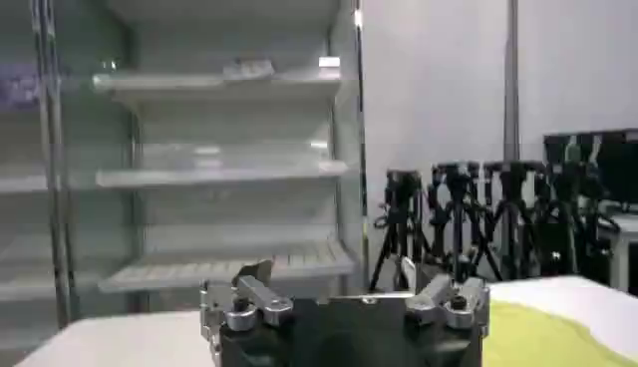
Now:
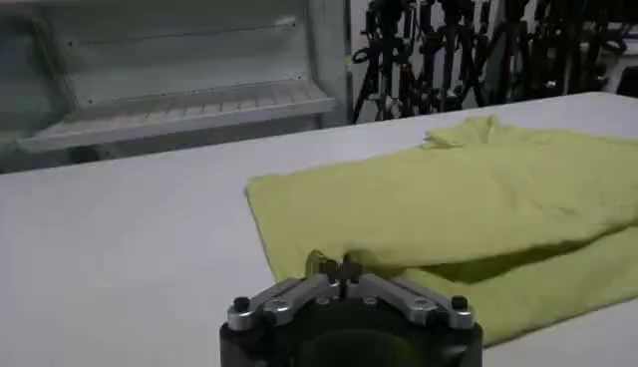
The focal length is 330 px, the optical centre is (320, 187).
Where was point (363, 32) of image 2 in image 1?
[382, 205]
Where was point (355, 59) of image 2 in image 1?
[376, 225]
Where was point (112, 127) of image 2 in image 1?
[169, 274]
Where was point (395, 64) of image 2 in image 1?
[408, 233]
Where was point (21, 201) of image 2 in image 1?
[106, 344]
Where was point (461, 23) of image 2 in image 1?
[465, 200]
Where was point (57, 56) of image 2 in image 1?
[141, 214]
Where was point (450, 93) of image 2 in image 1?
[462, 257]
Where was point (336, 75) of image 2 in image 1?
[356, 242]
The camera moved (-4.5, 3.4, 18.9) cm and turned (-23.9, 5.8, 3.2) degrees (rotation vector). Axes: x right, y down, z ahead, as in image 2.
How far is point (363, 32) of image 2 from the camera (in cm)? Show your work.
In image 1: (382, 205)
Lens distortion: small
Without the rotation = (382, 205) rotated by (23.9, -5.8, -3.2) degrees = (347, 60)
Parallax in y = 60 - 32 = 28 px
Pixels from centre = 60 - 187 = -127 px
Depth = (focal length * move down - pixels from centre * move ahead) / parallax = (330 * 3.4 - (-127) * 18.9) / 28 = (1122 - (-2400.3)) / 28 = 3522.3 / 28 = 125.8 cm
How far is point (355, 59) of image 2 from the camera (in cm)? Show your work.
In image 1: (376, 225)
Lens distortion: small
Without the rotation = (376, 225) rotated by (23.9, -5.8, -3.2) degrees = (341, 82)
Parallax in y = 82 - 59 = 23 px
Pixels from centre = 82 - 187 = -105 px
Depth = (focal length * move down - pixels from centre * move ahead) / parallax = (330 * 3.4 - (-105) * 18.9) / 23 = (1122 - (-1984.5)) / 23 = 3106.5 / 23 = 135.1 cm
